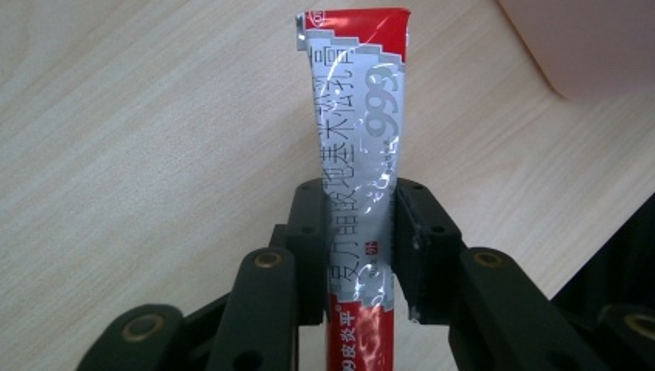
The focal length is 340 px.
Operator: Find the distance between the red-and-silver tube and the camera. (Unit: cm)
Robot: I'd say 9.3cm.
